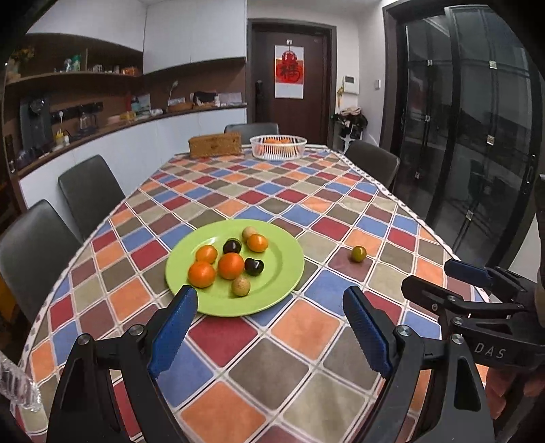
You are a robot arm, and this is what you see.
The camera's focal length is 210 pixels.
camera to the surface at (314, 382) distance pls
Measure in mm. roughly 181 mm
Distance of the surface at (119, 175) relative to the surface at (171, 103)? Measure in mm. roughly 1105 mm
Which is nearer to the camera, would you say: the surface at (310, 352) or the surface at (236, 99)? the surface at (310, 352)
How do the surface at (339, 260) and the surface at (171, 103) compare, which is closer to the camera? the surface at (339, 260)
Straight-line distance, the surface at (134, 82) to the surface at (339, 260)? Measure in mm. roughly 2532 mm
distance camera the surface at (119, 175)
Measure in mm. roughly 1109 mm
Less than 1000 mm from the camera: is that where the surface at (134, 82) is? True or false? false
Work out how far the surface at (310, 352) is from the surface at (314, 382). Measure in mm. roughly 40 mm
